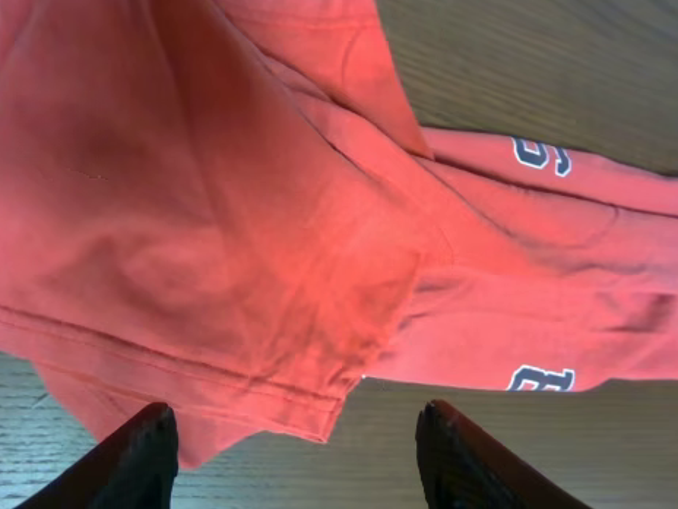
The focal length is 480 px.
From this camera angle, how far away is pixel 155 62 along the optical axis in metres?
0.20

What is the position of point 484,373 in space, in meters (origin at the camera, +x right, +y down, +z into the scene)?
(0.091, 0.075, 0.307)

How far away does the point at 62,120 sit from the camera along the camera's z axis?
0.600 feet

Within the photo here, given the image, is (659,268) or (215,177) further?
(659,268)

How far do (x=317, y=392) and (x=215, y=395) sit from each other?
0.05 m

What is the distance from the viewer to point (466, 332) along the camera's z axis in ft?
0.99

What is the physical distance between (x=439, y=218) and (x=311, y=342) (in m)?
0.10

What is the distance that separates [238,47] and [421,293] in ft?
0.53

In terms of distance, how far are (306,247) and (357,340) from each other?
57mm

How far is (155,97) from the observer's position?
19.8cm

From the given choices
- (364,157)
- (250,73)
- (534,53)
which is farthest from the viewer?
(534,53)

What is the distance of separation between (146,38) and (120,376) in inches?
5.74

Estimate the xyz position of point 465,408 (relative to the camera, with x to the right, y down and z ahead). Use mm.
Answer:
(78, 96, 301)

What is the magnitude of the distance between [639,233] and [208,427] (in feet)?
1.06

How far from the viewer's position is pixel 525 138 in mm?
331

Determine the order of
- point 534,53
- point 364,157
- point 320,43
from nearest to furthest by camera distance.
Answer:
point 364,157
point 320,43
point 534,53

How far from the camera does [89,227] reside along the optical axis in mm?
187

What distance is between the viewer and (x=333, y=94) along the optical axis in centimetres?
26.1

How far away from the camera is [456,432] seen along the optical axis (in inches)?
3.09

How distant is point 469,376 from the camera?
30.1 cm

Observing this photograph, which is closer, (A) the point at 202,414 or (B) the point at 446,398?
(A) the point at 202,414

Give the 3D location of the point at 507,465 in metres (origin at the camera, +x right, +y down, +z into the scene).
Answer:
(0.023, 0.029, 0.068)

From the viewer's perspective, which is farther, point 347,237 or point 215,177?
point 347,237
